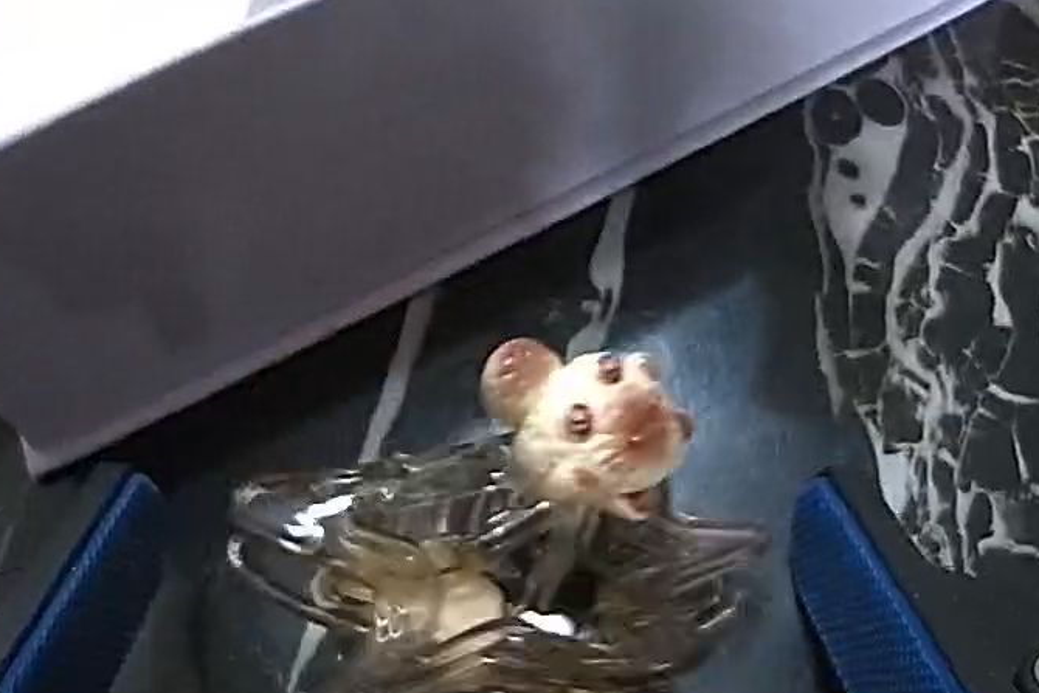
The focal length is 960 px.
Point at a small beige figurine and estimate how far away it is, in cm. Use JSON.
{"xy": [597, 424], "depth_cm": 10.1}
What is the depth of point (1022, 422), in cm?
12.3
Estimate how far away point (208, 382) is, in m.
0.140
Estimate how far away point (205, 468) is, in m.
0.135
